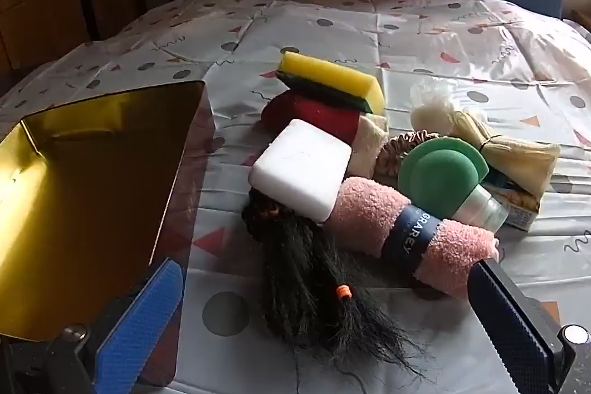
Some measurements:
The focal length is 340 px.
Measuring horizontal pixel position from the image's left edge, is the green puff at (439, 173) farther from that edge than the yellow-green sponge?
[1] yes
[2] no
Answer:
1
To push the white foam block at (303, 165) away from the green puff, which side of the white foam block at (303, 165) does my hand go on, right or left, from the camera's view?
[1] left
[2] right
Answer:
2
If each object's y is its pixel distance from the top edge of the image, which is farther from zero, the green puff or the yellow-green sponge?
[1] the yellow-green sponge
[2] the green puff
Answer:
2
